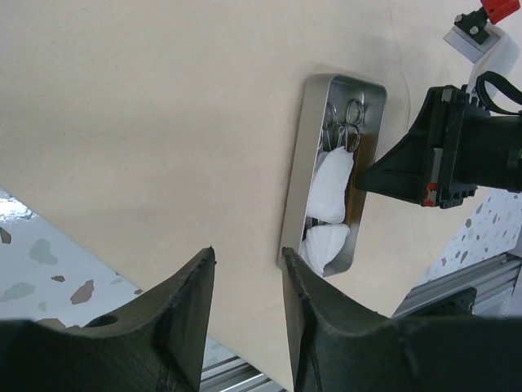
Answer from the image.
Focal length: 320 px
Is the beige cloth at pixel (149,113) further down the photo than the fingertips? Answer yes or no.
No.
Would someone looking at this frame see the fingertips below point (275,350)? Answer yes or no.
No.
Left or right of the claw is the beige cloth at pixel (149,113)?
Left.
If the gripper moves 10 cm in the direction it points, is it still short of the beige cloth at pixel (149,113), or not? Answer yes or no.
Yes.
